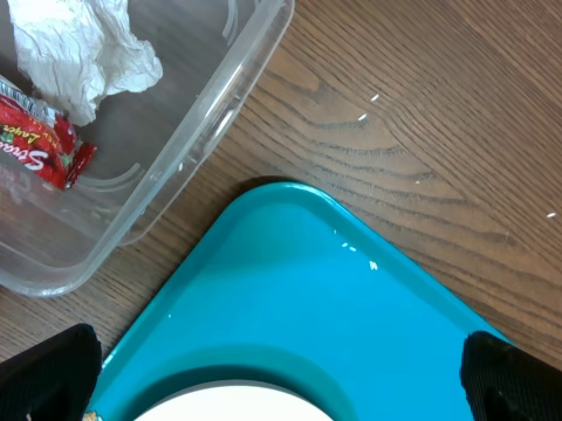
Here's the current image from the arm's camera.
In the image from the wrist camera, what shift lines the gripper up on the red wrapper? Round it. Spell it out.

left by thirteen centimetres and up by three centimetres

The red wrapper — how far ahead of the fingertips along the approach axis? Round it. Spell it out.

twelve centimetres

